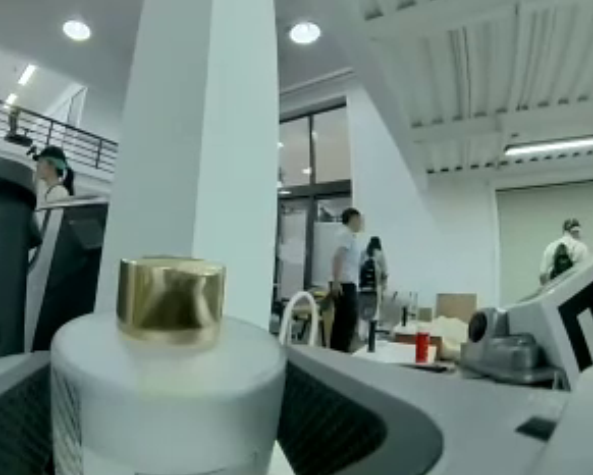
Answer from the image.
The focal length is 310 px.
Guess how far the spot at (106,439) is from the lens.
0.069 m.

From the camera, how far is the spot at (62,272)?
0.717 m.

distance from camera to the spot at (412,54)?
2.601 m.

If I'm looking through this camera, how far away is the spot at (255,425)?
0.092 m.

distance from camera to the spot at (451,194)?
5.829 m.

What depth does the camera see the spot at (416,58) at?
2.669 m.

